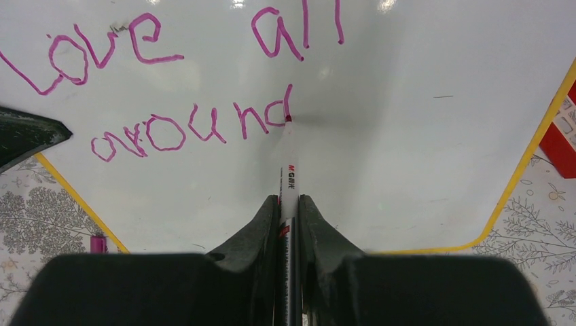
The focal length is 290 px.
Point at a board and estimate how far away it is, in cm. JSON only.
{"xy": [414, 83], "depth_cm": 16.5}
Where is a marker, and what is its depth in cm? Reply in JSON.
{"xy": [289, 293], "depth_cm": 9.5}
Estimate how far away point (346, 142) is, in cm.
19.4
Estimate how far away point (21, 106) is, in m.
0.184
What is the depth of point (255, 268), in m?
0.062
